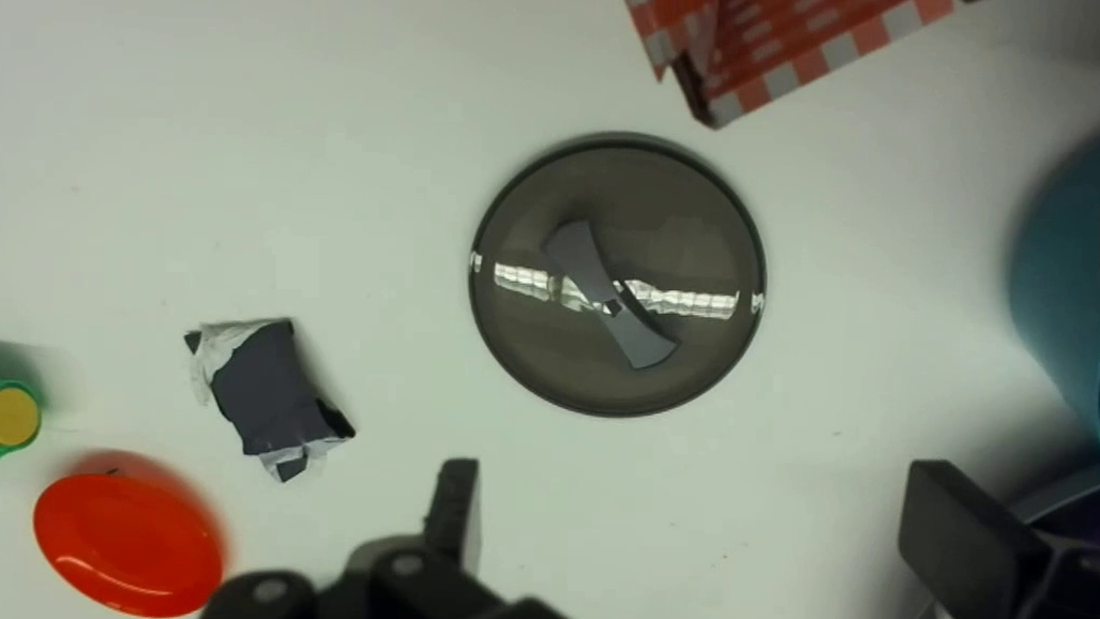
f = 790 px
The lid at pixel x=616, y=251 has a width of 4.4 inches.
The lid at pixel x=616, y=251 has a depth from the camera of 11.5 inches.
